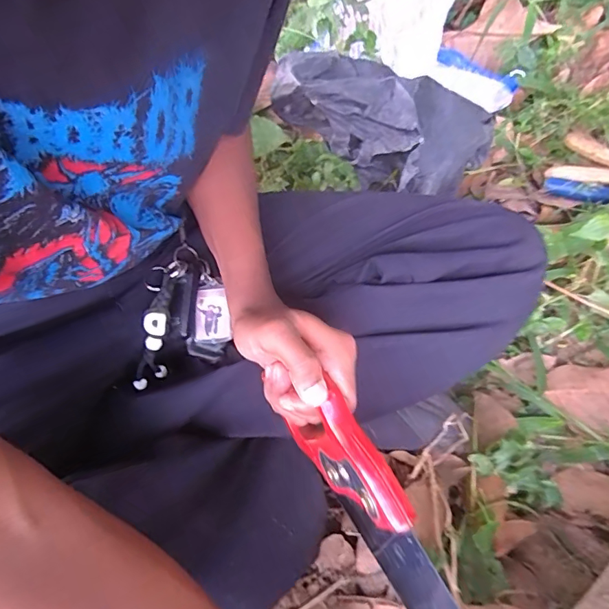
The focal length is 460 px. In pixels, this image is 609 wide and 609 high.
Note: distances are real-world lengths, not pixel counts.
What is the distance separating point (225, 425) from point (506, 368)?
328 millimetres

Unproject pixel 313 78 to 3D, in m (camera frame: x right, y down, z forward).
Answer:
(0.011, -0.277, 0.561)

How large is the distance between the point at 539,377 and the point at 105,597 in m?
0.472

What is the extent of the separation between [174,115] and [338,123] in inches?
13.28

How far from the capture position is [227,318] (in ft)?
1.358

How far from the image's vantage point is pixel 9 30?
0.171 meters

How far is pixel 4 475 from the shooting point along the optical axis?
0.173 meters

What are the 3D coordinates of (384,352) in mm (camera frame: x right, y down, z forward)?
(70, 42, 397)

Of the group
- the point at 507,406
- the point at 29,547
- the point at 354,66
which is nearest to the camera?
the point at 29,547

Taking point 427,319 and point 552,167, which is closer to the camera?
point 427,319

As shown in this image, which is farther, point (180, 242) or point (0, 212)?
point (180, 242)

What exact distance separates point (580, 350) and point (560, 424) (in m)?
0.117

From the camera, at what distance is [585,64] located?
2.407ft

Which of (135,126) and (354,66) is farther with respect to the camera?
(354,66)

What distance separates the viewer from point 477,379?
53.0 cm

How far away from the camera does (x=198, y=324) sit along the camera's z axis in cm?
41.9

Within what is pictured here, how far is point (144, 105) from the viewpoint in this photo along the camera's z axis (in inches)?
9.66

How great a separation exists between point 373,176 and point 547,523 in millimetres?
441

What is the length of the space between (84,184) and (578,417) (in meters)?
0.501

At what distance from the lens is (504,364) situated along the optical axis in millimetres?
529

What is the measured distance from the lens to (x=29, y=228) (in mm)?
244

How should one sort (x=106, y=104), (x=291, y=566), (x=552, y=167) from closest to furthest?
1. (x=106, y=104)
2. (x=291, y=566)
3. (x=552, y=167)

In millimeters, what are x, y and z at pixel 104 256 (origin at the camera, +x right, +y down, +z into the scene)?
(-137, -33, 312)
